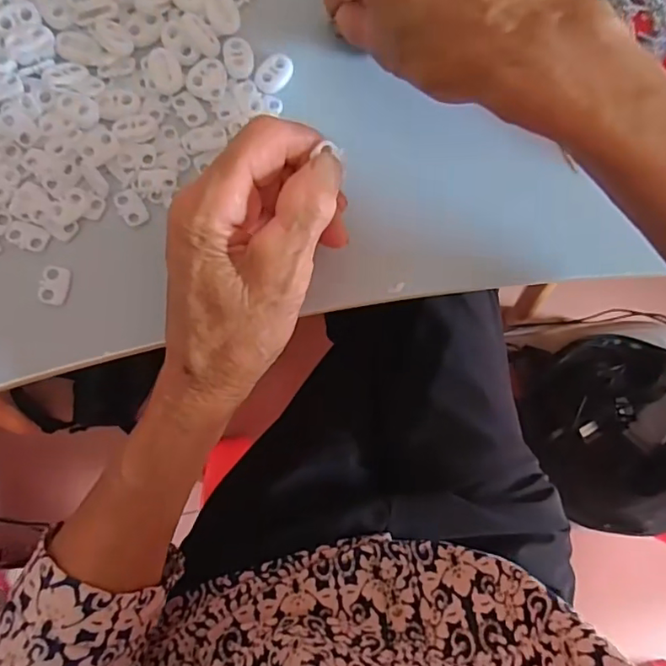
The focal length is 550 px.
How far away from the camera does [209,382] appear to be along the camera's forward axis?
22.1 centimetres

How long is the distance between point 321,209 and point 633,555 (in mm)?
1147

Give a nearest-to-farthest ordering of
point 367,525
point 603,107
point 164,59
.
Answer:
point 603,107
point 164,59
point 367,525

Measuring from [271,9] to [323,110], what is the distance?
0.059m

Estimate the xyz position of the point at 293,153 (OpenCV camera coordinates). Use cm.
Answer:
(-1.6, -7.3, 22.1)

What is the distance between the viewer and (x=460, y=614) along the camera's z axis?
1.048 feet

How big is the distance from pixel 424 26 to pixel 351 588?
1.012 feet

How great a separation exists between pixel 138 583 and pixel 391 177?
0.767 feet

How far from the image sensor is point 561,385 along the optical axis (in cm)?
67.2

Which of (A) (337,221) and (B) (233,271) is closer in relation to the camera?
(B) (233,271)

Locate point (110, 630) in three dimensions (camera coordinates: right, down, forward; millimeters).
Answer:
(-104, 139, 255)

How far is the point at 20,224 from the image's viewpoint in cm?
25.8

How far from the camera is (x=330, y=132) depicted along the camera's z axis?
28.4cm

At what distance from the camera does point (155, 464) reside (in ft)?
0.762

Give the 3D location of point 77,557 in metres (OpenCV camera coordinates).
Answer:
(-0.115, 0.101, 0.246)

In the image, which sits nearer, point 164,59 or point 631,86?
point 631,86

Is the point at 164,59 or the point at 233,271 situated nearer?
the point at 233,271

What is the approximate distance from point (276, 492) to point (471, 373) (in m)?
0.179

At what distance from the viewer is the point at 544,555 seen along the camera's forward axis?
0.399 meters

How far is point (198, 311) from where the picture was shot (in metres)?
0.211

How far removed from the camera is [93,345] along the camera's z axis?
0.272m

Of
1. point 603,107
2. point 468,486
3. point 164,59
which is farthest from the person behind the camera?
point 468,486

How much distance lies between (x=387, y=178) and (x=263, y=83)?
80 mm
